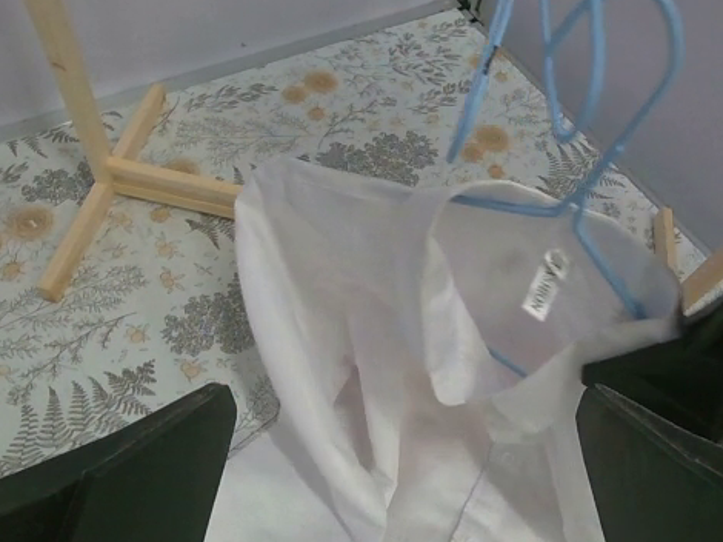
Query: Need depth of the cream garment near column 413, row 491 from the camera. Measure in cm. Round it. Just the number.
Result: 44
